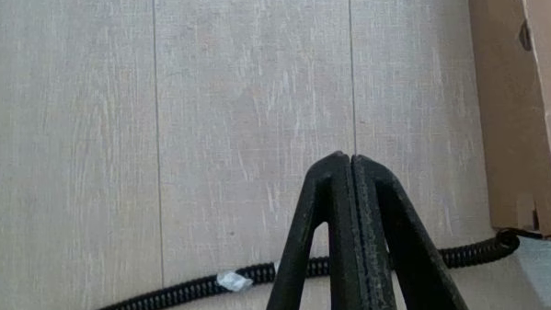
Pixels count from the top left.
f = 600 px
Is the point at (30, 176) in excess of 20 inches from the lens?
yes

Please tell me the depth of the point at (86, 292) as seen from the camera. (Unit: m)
0.597 metres

